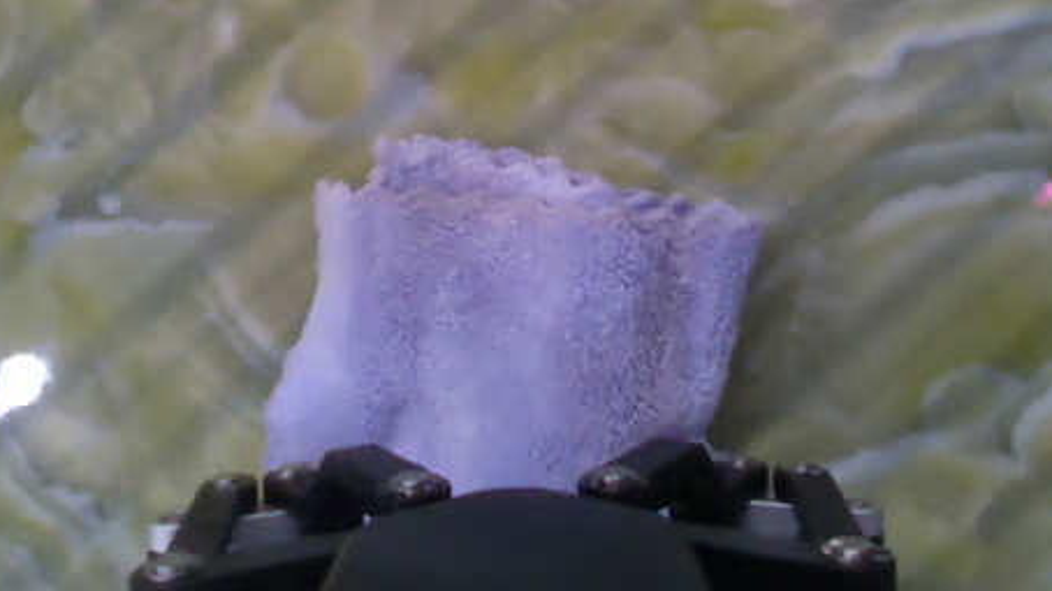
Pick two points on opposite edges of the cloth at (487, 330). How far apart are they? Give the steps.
Real size ≈ 12.6 cm
Opposite edges: (318, 291), (722, 385)
Size in pixels = √((722 − 318)² + (385 − 291)²) = 415 px
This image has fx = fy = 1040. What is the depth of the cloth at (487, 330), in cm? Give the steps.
Distance = focal length × real size ÷ size in pixels = 1040 × 12.6 ÷ 415 = 31.6 cm
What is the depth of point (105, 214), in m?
0.34
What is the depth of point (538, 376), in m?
0.30
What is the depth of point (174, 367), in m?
0.34
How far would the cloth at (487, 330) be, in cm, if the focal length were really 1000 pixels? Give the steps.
Distance = focal length × real size ÷ size in pixels = 1000 × 12.6 ÷ 415 = 30.4 cm
